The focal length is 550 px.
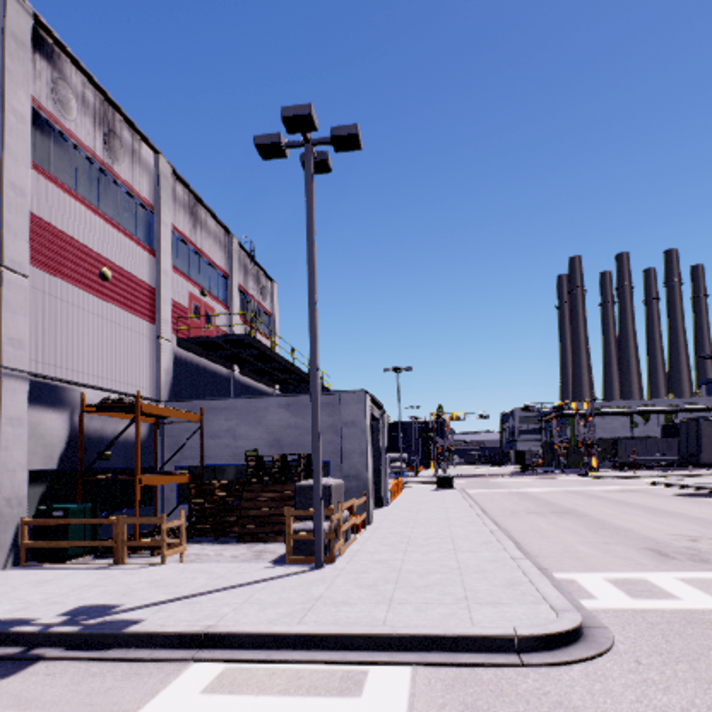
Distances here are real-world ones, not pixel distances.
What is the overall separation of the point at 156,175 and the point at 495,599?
20.9 m

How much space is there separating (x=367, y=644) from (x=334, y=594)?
7.67ft

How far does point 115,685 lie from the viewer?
6.14 metres

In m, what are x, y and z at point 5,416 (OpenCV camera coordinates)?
(-8.61, 1.57, 13.43)

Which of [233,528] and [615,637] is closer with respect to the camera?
[615,637]

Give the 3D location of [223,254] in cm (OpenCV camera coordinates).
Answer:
(-703, -518, 3004)

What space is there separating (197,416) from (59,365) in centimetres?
539

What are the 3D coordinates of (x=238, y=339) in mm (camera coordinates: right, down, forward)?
(-5085, -554, 24091)

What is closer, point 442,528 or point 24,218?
point 24,218

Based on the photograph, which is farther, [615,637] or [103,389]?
[103,389]

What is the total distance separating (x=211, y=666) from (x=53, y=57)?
1804 centimetres

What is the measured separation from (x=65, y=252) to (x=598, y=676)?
17201mm

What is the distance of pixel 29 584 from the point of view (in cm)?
1088

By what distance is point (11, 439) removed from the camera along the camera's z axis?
44.3 ft

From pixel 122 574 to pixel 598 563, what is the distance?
35.9ft

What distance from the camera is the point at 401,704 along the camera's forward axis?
5.40 meters

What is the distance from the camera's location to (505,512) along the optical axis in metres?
24.8

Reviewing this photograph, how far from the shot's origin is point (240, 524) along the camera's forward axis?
56.3 feet

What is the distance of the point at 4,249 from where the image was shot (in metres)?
14.1

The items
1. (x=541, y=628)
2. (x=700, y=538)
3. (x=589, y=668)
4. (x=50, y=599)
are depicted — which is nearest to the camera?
(x=589, y=668)

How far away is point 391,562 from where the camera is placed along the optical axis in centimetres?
1206

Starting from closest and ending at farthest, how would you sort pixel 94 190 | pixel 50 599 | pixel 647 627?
pixel 647 627
pixel 50 599
pixel 94 190

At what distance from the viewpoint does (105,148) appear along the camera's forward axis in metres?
19.7
